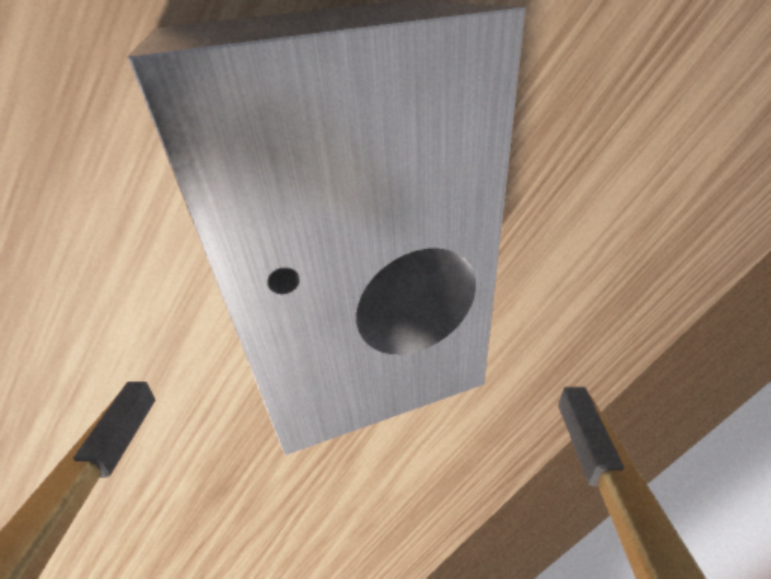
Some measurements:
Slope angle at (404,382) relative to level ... 0 deg
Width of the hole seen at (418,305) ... 4.3 centimeters
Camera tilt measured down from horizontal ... 49 deg
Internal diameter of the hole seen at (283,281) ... 0.9 centimeters
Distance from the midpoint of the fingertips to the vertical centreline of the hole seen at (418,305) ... 3.2 centimeters
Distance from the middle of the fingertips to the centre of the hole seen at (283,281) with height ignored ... 1.7 centimeters
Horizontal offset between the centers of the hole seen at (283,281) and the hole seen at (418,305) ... 4.6 centimeters
